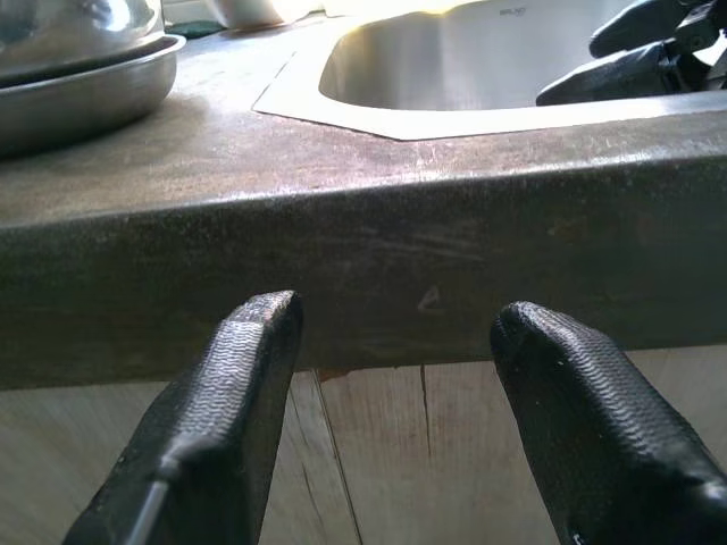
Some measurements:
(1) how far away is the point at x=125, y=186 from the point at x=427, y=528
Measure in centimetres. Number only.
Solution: 26.5
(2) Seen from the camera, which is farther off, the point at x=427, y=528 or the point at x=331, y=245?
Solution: point at x=427, y=528
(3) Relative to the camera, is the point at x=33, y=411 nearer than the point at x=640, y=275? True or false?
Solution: false
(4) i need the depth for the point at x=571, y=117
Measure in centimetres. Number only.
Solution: 16.1
